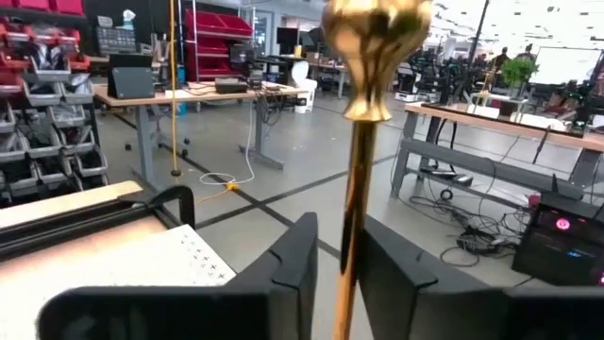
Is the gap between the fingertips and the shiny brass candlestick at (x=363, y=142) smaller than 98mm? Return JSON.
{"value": true}
